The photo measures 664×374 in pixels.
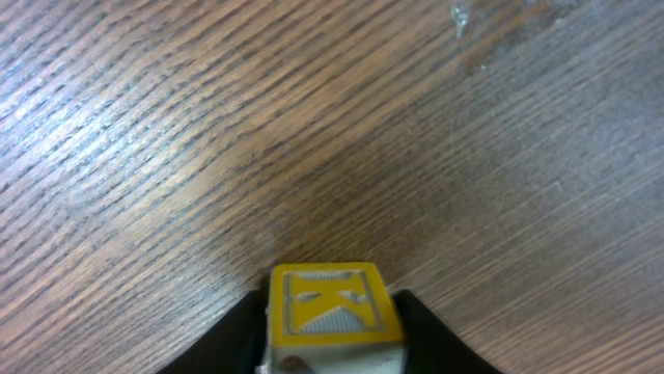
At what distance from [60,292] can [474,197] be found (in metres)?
0.12

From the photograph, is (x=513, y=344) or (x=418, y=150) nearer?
(x=418, y=150)

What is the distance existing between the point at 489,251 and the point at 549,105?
0.05 metres

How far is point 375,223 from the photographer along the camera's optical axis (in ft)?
0.31

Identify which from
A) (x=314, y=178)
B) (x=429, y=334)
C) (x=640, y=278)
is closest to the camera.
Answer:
(x=429, y=334)

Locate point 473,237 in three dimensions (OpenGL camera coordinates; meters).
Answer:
(0.043, -0.015, -0.102)

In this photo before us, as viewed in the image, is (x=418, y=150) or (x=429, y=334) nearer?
(x=429, y=334)

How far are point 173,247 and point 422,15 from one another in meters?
0.09

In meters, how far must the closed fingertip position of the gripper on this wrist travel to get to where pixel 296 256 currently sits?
0.02

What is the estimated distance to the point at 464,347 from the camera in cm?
6.2

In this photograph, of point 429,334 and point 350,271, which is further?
point 350,271

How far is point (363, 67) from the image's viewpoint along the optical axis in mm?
79

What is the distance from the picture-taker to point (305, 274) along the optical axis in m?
0.09

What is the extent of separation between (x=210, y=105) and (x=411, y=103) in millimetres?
49

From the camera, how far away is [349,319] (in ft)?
0.25

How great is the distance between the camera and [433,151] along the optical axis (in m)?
0.09

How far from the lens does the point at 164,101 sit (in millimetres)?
76

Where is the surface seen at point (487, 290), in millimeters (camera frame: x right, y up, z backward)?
(51, -34, -111)

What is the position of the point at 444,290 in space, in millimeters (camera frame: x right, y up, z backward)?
(36, -33, -108)

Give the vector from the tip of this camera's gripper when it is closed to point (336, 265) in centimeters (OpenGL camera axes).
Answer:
(0.2, 1.2, -0.1)

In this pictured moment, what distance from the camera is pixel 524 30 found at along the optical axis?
8.1 centimetres

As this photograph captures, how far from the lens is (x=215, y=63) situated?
7.5 cm

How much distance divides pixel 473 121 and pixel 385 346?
0.196 ft

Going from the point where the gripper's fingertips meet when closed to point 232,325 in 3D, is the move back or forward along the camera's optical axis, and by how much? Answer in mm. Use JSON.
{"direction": "back", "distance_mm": 25}

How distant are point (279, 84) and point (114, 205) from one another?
0.05 metres

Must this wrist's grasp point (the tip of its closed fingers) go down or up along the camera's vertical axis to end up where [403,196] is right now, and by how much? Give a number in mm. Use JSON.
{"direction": "up", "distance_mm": 31}

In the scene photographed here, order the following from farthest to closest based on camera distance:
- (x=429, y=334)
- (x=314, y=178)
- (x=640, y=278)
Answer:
1. (x=640, y=278)
2. (x=314, y=178)
3. (x=429, y=334)
